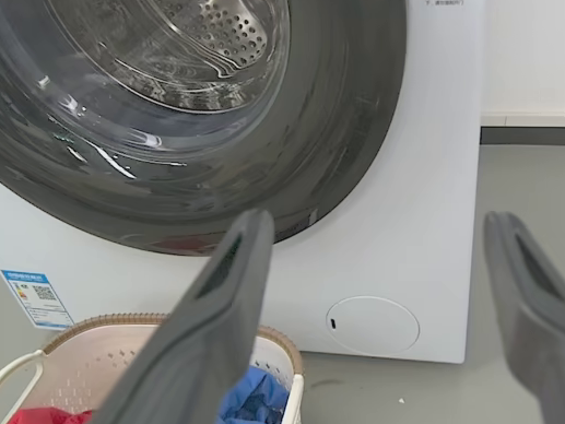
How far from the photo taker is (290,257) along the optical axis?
2.005 ft

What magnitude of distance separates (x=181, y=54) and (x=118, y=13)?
68mm

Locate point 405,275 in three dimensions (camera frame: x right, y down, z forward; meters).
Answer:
(0.135, 0.070, 0.585)

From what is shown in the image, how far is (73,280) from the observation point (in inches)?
29.08

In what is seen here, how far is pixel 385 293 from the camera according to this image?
611mm

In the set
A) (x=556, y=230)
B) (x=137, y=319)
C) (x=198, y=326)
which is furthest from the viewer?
(x=556, y=230)

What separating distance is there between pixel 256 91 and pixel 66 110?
0.663ft

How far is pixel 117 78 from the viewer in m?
0.592

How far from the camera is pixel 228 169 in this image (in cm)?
52.2

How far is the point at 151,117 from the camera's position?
23.35 inches

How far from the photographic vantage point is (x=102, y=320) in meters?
0.650

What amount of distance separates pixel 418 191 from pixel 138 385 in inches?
18.14

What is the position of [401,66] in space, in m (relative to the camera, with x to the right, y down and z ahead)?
(0.088, -0.109, 0.393)

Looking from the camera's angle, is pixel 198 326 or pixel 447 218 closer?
pixel 198 326

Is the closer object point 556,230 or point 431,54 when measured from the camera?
point 431,54

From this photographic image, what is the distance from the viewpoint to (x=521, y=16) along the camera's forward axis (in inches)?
36.93

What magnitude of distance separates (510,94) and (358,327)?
2.106 ft

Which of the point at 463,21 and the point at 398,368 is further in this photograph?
the point at 398,368

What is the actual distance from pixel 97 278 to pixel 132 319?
0.340ft

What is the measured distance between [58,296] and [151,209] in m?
0.283

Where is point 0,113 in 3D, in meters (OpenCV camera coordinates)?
(-0.272, -0.097, 0.568)

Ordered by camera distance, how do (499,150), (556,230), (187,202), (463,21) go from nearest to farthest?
(463,21) → (187,202) → (556,230) → (499,150)

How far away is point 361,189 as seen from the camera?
528 mm
